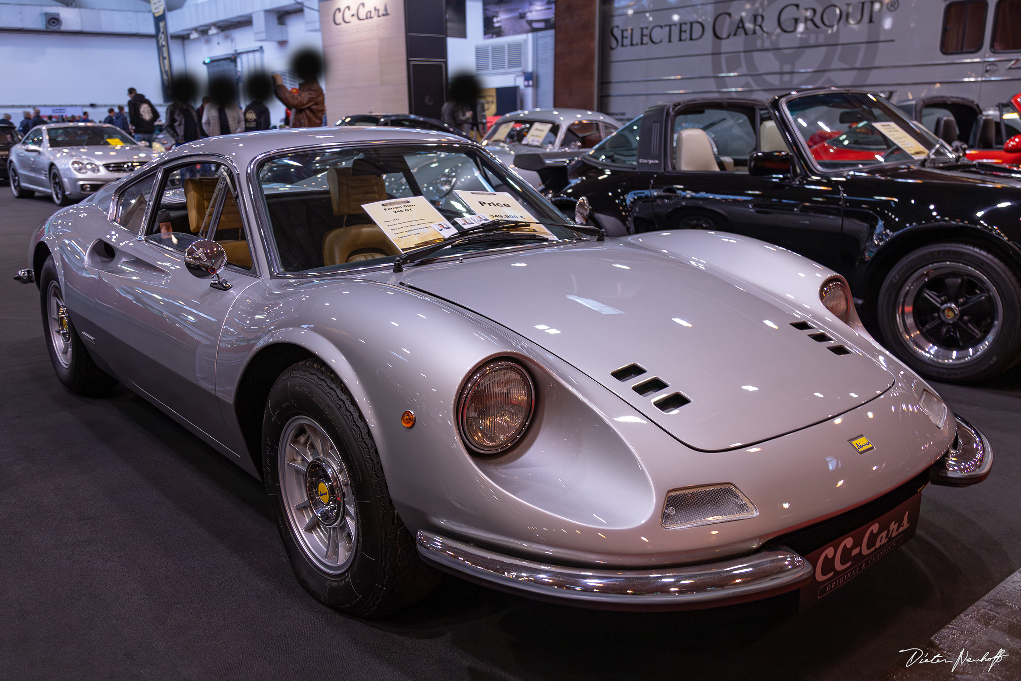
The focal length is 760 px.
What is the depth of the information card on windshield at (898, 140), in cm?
418.0
